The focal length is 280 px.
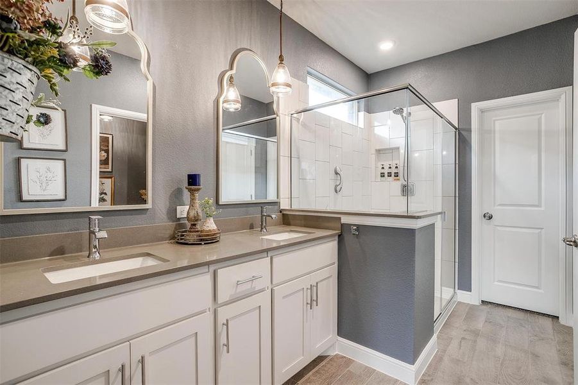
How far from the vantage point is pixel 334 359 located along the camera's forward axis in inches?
81.1

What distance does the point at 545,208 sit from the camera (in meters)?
2.76

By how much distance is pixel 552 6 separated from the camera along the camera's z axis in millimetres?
2506

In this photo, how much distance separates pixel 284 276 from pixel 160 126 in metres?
1.17

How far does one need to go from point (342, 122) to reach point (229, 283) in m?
2.10

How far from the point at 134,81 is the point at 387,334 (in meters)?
2.23

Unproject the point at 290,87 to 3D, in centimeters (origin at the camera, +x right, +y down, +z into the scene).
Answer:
(1, -74, 200)

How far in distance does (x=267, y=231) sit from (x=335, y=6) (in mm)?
2074

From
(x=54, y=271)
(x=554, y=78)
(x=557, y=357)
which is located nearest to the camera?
(x=54, y=271)

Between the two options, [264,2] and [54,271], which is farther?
[264,2]

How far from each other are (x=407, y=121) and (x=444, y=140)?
1210 millimetres

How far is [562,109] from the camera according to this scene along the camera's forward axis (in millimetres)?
2648

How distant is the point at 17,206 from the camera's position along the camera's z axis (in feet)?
4.06

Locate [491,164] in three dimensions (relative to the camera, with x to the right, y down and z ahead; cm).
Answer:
(218, -30, 304)

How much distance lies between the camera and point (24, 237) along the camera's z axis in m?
1.25

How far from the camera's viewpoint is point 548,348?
7.12ft

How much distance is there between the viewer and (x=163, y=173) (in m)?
1.73

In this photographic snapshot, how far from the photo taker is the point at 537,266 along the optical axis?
9.24 feet

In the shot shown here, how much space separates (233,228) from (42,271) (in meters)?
1.13

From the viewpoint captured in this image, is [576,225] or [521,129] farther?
[521,129]

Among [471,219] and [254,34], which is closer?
[254,34]

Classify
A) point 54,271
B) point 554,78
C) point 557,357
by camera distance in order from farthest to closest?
1. point 554,78
2. point 557,357
3. point 54,271

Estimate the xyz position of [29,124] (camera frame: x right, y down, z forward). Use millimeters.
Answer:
(-1143, -298, 1248)
